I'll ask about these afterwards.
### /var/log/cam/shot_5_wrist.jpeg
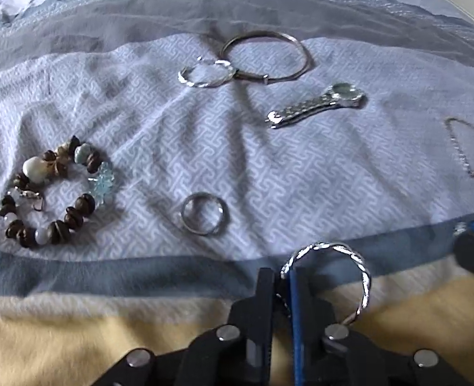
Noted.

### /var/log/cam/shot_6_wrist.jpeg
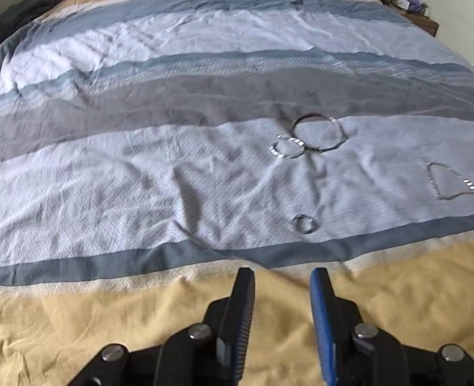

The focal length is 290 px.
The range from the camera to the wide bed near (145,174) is 31.1 cm.
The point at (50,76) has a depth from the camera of 51.7 cm.
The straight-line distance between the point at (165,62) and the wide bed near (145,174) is 30.1 cm.
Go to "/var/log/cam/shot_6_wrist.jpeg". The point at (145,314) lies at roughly 21.3 cm from the camera.
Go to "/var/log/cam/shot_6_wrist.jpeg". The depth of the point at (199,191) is 29.8 cm.
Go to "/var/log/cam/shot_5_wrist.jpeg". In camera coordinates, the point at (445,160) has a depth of 15.5 cm.
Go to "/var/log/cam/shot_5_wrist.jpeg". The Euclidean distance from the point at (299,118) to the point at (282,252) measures 8.7 cm.
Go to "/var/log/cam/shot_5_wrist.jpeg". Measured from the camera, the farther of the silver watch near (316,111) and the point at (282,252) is the silver watch near (316,111).
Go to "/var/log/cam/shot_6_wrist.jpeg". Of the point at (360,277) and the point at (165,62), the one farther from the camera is the point at (165,62).
